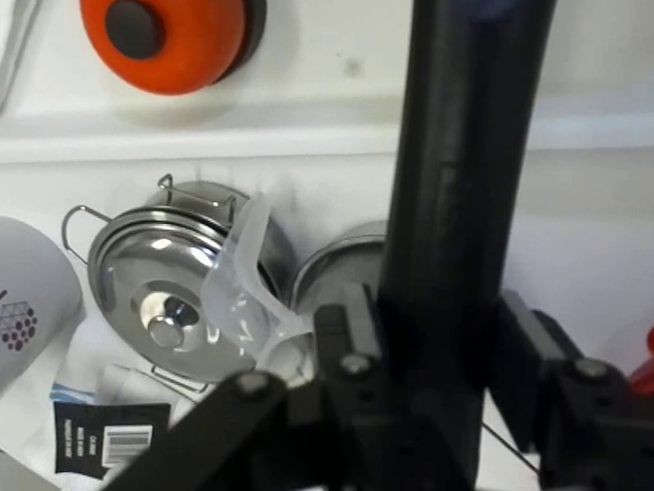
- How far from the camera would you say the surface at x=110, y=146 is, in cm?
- About 31.4cm
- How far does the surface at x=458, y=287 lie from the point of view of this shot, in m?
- About 0.151m
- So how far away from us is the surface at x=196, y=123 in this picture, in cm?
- About 30.7cm
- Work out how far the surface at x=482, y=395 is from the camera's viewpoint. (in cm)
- About 16.4cm
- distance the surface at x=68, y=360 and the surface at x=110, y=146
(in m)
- About 0.146m
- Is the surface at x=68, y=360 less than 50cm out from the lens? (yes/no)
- Yes
